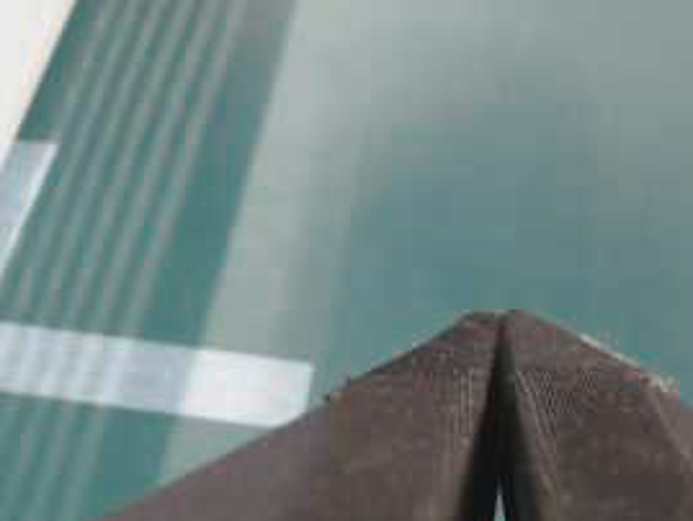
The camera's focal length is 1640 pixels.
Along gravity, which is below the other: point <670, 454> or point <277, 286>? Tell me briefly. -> It's point <277, 286>.
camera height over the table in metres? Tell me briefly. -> The camera is at 0.254 m.
